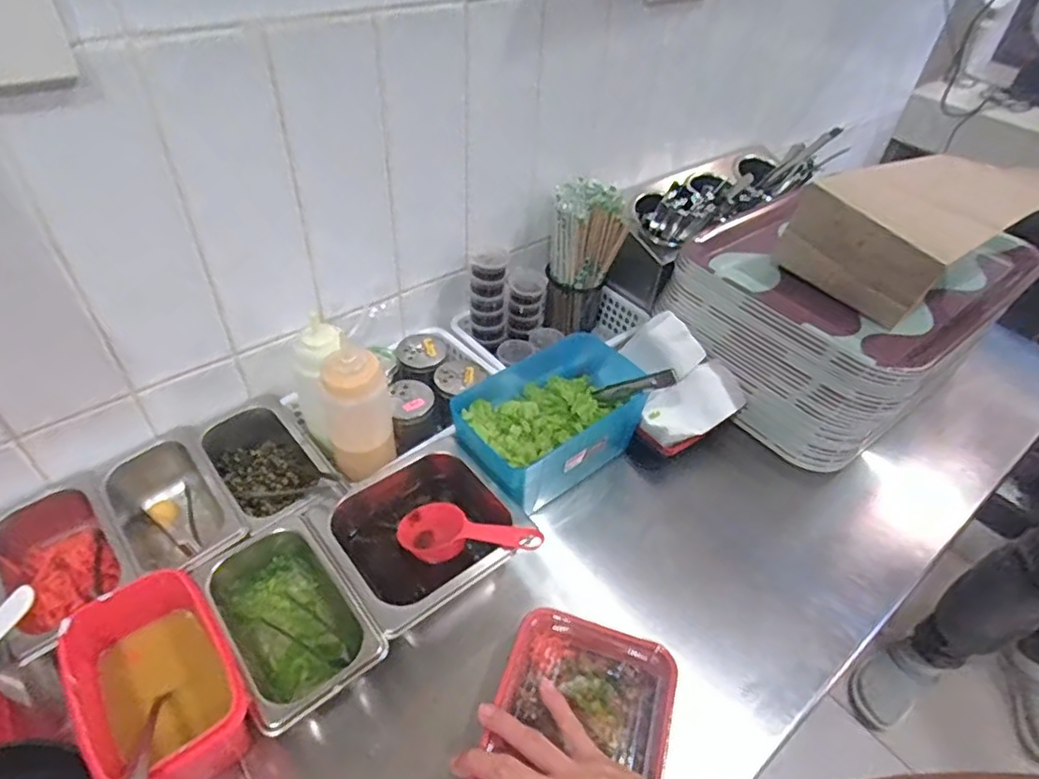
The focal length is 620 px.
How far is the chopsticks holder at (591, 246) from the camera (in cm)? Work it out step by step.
Edge pixels: (585, 177), (568, 334)
Physical size ≈ 21.8 cm
Size in pixels = √((585 − 568)² + (334 − 177)²) = 158 px
Depth = focal length × physical size ÷ size in pixels = 620 × 21.8 ÷ 158 = 85.5 cm
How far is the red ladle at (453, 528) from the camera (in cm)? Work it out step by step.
Edge pixels: (400, 546), (534, 527)
Physical size ≈ 13.5 cm
Size in pixels = √((534 − 400)² + (546 − 527)²) = 135 px
Depth = focal length × physical size ÷ size in pixels = 620 × 13.5 ÷ 135 = 62.0 cm
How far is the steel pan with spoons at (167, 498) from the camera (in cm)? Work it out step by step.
Edge pixels: (134, 454), (200, 565)
Physical size ≈ 13.0 cm
Size in pixels = √((200 − 134)² + (565 − 454)²) = 129 px
Depth = focal length × physical size ÷ size in pixels = 620 × 13.0 ÷ 129 = 62.5 cm
